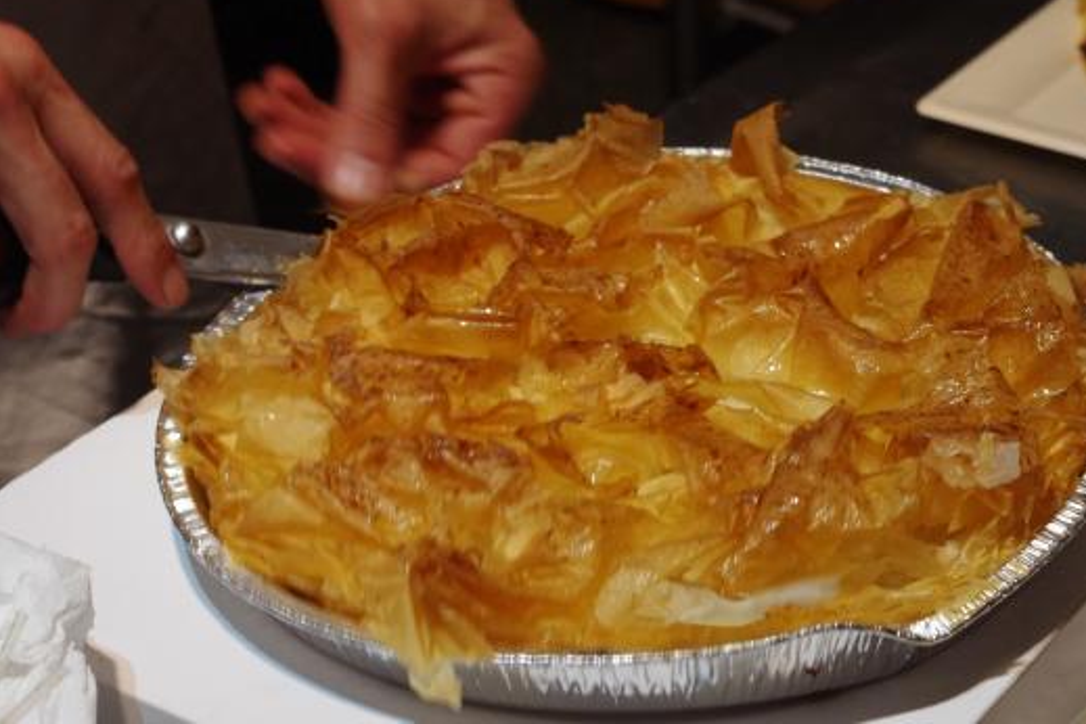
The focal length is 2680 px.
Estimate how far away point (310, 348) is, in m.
0.806
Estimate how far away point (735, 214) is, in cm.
87.6
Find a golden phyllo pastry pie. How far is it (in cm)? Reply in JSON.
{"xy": [645, 400], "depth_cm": 78.6}
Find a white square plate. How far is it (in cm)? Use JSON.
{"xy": [1076, 111], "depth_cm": 117.0}
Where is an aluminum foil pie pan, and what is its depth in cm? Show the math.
Location: (658, 668)
Edges: (222, 584), (1051, 559)
Apparent size = sqrt((1051 - 222)^2 + (584 - 559)^2) = 829 px
Real size ≈ 22.8 cm
Depth = focal length * real size / apparent size = 2680 * 22.8 / 829 = 73.7 cm
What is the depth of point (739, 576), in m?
0.730
